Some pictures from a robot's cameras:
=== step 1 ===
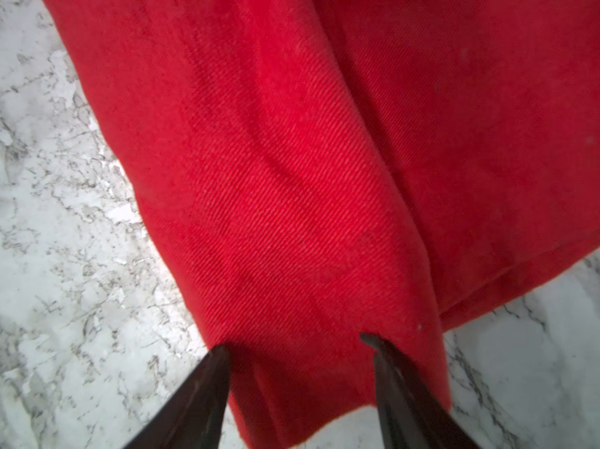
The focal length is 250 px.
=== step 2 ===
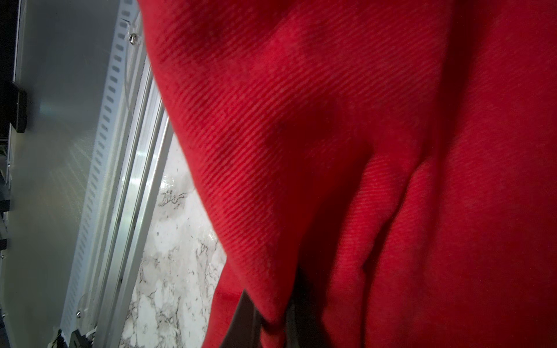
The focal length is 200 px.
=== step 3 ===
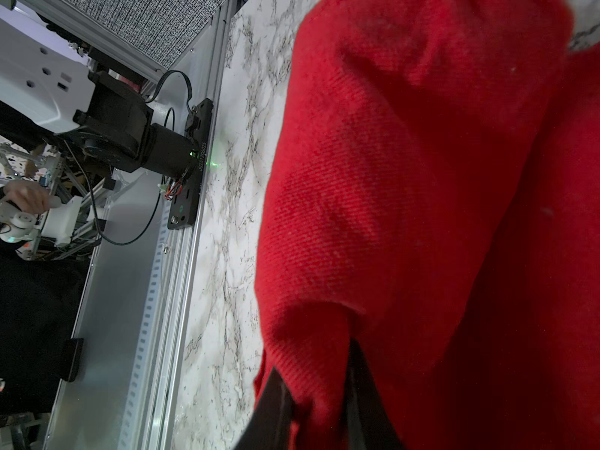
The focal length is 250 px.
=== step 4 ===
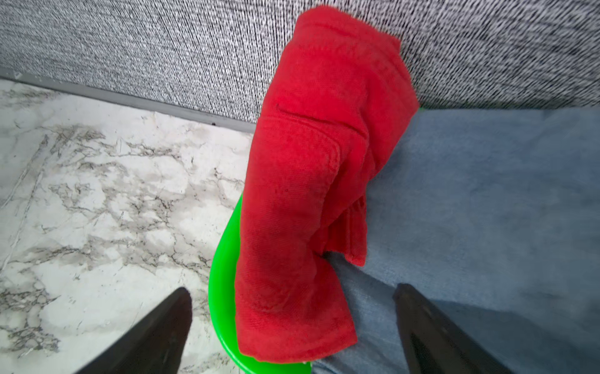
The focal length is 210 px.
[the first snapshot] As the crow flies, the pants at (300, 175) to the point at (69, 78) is 13.5cm.
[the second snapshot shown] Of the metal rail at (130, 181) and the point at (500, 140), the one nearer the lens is the point at (500, 140).
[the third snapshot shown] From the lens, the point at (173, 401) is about 29.9cm away.
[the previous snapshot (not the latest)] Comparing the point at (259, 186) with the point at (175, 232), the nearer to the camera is the point at (259, 186).
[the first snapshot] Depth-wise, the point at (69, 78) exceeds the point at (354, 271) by 3.8cm.
